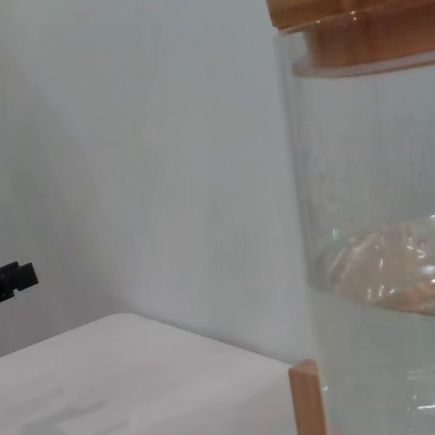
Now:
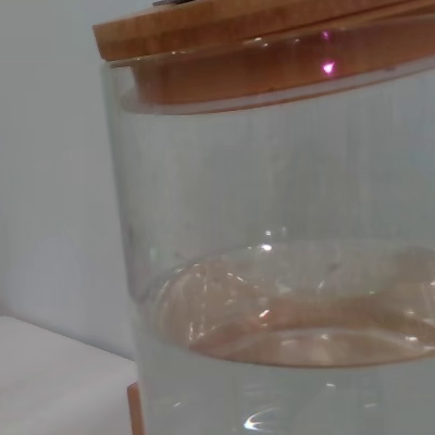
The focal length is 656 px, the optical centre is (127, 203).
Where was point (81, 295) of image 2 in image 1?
[206, 289]
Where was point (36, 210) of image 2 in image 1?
[158, 206]
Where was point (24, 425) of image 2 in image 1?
[160, 416]
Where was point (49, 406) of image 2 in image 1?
[183, 398]
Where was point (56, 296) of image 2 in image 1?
[179, 291]
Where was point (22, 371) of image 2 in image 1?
[151, 364]
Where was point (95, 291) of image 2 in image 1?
[221, 286]
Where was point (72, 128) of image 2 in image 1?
[195, 122]
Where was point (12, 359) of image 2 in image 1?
[140, 353]
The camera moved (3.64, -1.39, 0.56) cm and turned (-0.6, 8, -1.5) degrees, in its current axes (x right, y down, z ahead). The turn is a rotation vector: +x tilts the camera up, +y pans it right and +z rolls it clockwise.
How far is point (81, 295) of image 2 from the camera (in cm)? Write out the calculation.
Same point in image 1: (206, 289)
Lens distortion: small
Corrected for the turn = (206, 289) rotated by (0.6, -8, 1.5) degrees = (112, 282)
Parallax in x = 112 - 81 = 31 px
Pixels from centre = 112 - 127 = -15 px
Depth = (focal length * move right - pixels from centre * move ahead) / parallax = (656 * 3.64 - (-15) * 0.56) / 31 = (2387.84 - (-8.4)) / 31 = 2396.24 / 31 = 77.3 cm
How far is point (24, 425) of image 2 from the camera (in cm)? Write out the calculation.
Same point in image 1: (160, 416)
Lens distortion: small
Corrected for the turn = (160, 416) rotated by (0.6, -8, 1.5) degrees = (63, 409)
Parallax in x = 63 - 24 = 39 px
Pixels from centre = 63 - 127 = -64 px
Depth = (focal length * move right - pixels from centre * move ahead) / parallax = (656 * 3.64 - (-64) * 0.56) / 39 = (2387.84 - (-35.84)) / 39 = 2423.68 / 39 = 62.1 cm
